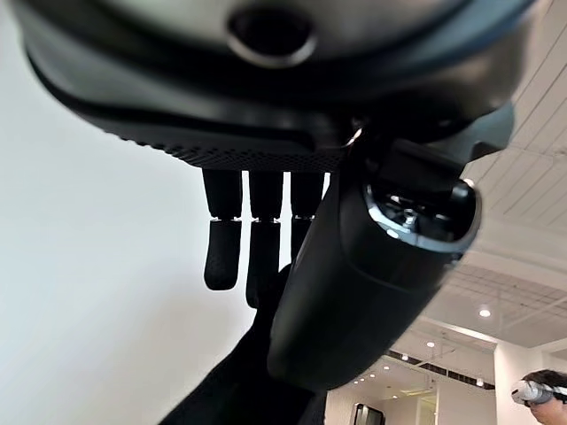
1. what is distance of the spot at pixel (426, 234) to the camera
2.4 in
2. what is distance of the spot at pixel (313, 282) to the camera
3.2 in
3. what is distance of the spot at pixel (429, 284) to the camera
2.6 in
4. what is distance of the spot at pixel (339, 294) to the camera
3.0 in
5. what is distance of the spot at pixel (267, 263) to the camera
6.2 in
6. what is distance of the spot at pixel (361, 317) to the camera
3.0 in
